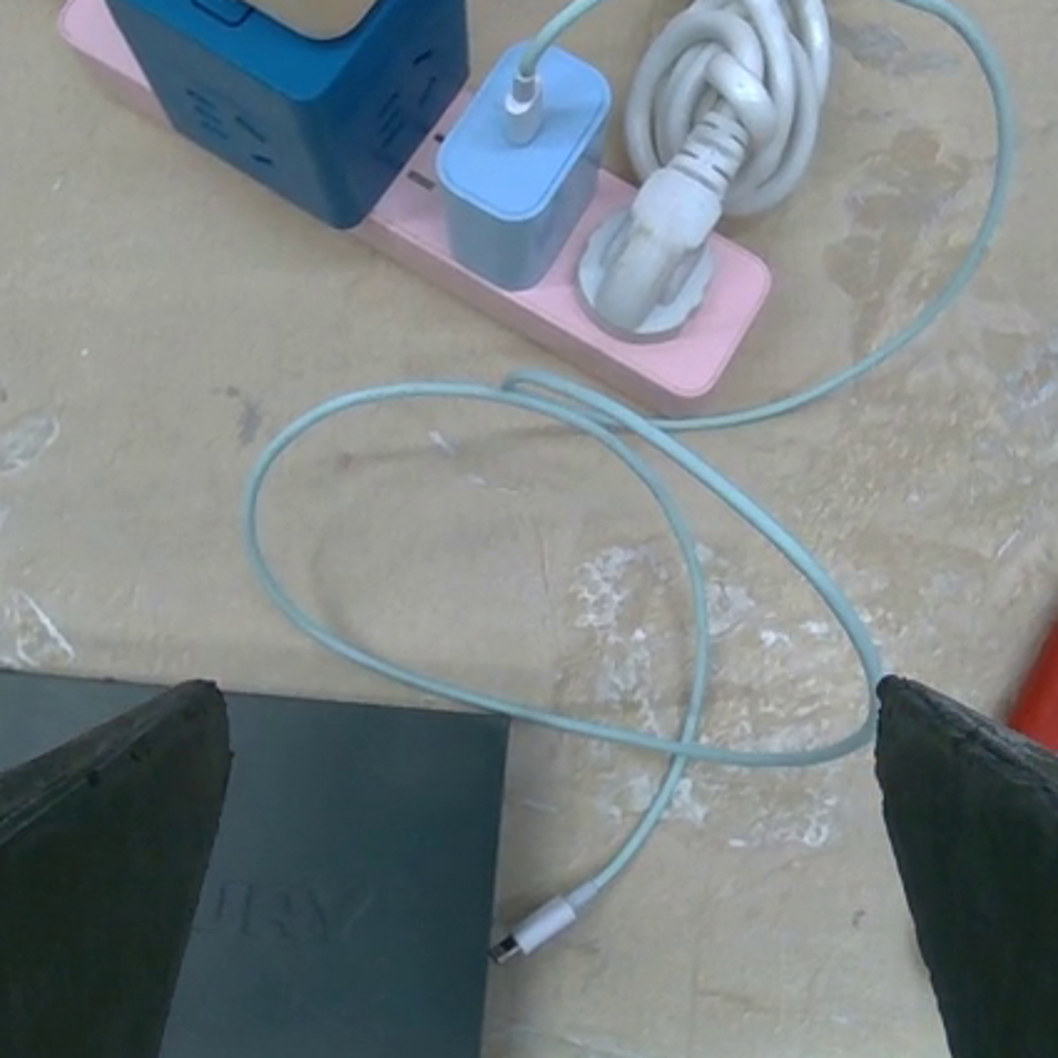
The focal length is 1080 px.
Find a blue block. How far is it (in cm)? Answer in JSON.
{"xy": [307, 110], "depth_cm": 22.5}
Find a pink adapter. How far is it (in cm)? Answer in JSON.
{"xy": [665, 374], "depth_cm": 27.5}
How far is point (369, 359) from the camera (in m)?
0.300
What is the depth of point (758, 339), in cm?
30.6
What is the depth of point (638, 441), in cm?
29.9
